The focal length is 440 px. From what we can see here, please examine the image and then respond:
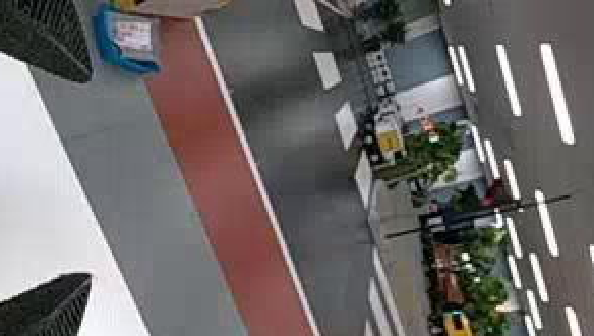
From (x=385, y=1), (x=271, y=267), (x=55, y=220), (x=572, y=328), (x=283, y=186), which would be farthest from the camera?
(x=385, y=1)

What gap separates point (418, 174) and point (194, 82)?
6.694 metres

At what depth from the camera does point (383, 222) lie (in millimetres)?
7031

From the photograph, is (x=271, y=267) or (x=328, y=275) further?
(x=328, y=275)

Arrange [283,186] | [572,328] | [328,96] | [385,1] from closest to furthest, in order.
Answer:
[283,186]
[328,96]
[572,328]
[385,1]

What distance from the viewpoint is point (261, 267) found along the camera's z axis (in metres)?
2.553

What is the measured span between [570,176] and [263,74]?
4.593m

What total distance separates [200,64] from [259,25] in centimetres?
170.8

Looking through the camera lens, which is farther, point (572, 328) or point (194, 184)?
point (572, 328)

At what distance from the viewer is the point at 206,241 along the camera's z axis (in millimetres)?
2051

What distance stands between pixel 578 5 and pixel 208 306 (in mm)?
4387

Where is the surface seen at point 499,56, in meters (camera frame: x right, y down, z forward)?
(3.471, -1.933, 7.955)

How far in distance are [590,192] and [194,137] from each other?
518.9 cm

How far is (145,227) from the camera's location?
1.647 m

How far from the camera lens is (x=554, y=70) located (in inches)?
212.62

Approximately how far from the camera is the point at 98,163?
1494 mm

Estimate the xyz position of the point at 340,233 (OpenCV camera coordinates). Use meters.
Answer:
(0.451, 0.695, 4.740)

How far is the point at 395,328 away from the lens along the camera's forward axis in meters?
5.949

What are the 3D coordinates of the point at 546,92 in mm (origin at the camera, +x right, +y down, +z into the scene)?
(3231, -980, 6041)

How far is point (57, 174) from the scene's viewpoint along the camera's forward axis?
1.010 feet

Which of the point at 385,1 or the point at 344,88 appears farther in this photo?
the point at 385,1

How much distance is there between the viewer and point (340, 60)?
8835mm

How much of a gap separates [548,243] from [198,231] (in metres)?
8.120
